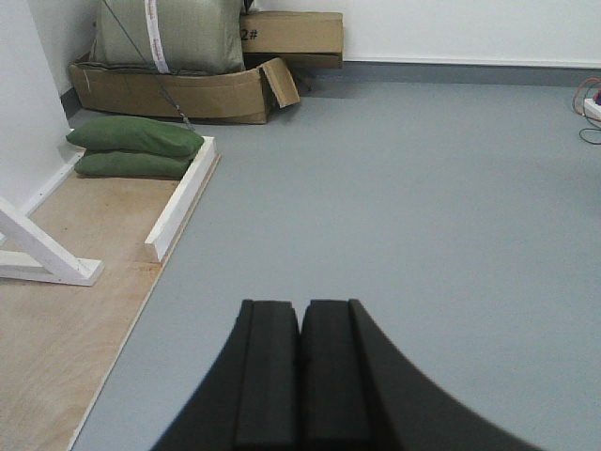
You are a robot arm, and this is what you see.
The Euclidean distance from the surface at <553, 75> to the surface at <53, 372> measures 2.55 m.
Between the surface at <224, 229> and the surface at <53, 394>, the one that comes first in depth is the surface at <53, 394>.
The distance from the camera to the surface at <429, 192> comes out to 1.73 m.
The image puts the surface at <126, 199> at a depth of 1.69 m.
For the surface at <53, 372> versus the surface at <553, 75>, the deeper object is the surface at <553, 75>.
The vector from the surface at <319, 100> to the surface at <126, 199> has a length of 1.15 m.
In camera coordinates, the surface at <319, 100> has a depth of 2.40 m.
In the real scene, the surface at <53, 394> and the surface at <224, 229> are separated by 0.68 m, point to point.
